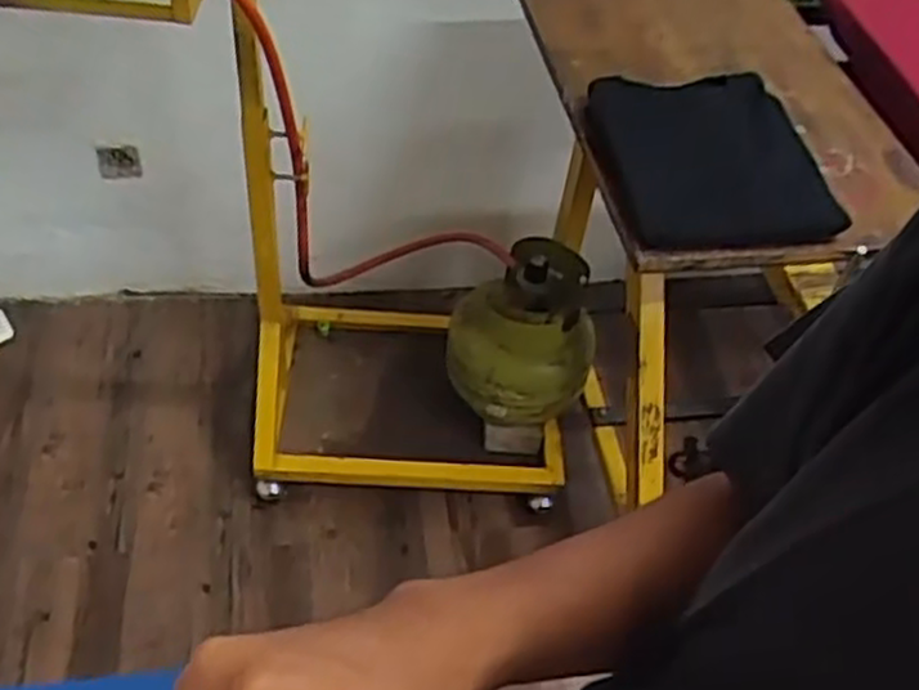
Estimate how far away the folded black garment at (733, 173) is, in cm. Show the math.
Edges: (590, 85), (849, 226)
True size ≈ 34.6 cm
Size in pixels = sqrt((849 - 590)^2 + (226 - 85)^2) = 295 px
Focal length ≈ 950 px
Depth = focal length * true size / size in pixels = 950 * 34.6 / 295 = 111.4 cm
